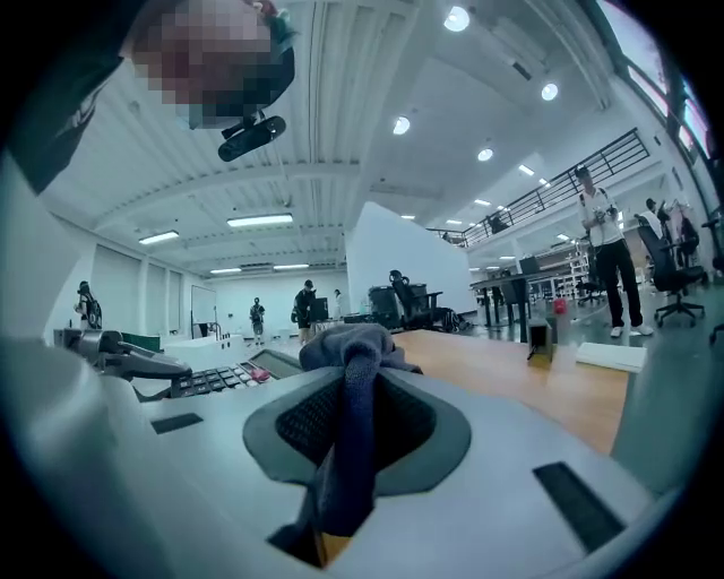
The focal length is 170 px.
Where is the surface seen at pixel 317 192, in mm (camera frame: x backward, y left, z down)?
(-2602, 758, -1547)

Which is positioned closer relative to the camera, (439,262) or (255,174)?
(255,174)

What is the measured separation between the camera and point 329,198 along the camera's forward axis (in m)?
2.803

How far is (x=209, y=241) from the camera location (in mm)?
3141

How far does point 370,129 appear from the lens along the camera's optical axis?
1411 millimetres

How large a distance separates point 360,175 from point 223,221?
9.395 feet

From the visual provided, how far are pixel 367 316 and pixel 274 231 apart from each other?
3008 millimetres

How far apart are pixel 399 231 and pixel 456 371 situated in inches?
165.86

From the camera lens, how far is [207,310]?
340.2 centimetres

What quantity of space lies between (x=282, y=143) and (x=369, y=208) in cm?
275.8

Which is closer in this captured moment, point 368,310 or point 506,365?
point 506,365

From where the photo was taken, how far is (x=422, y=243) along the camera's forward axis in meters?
4.370

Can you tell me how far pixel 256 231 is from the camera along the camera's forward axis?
3.390 metres

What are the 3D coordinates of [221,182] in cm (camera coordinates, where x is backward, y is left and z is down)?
(-164.7, 185.2, -134.5)

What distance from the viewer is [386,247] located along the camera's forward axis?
3.900 metres

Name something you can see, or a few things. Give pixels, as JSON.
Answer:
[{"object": "cloth", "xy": [345, 418]}, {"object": "calculator", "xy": [226, 376]}]

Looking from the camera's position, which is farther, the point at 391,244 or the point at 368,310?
the point at 391,244

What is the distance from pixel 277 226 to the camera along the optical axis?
3436mm
